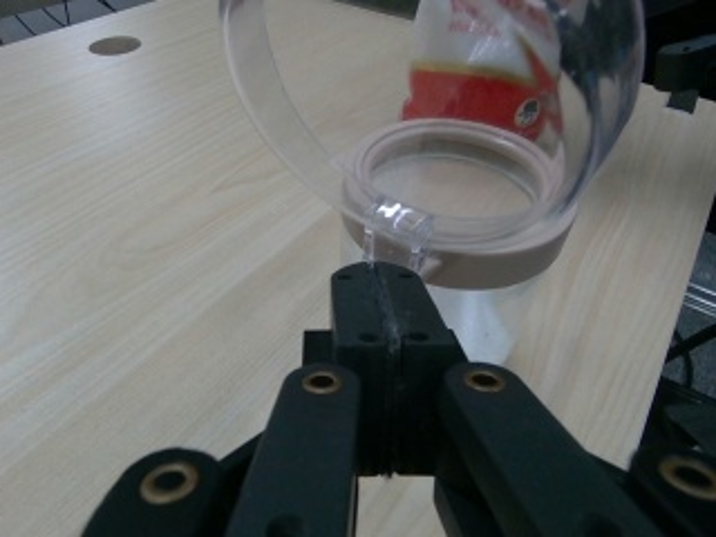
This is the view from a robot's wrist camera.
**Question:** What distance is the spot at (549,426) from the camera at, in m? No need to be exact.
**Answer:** ~0.06 meters

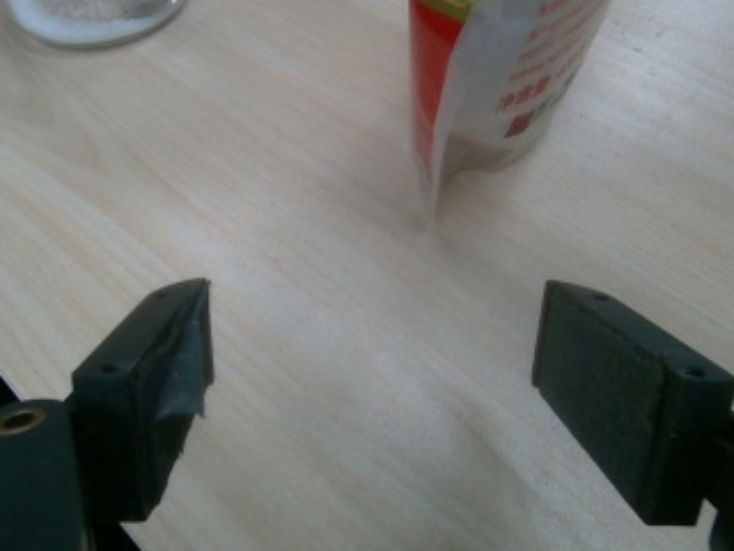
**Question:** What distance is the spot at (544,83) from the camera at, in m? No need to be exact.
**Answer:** ~0.13 meters

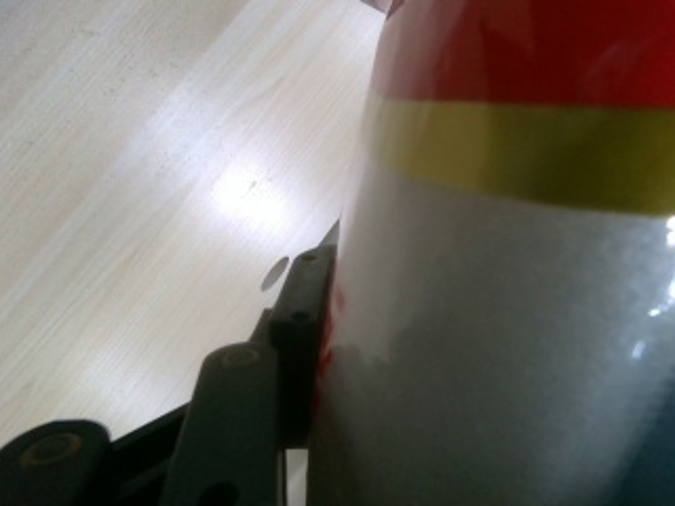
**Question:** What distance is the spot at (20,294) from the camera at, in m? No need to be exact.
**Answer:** ~0.23 meters

